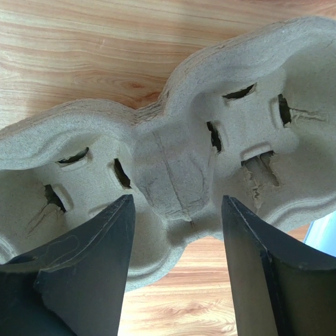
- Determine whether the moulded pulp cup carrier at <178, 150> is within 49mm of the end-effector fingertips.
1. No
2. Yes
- 2
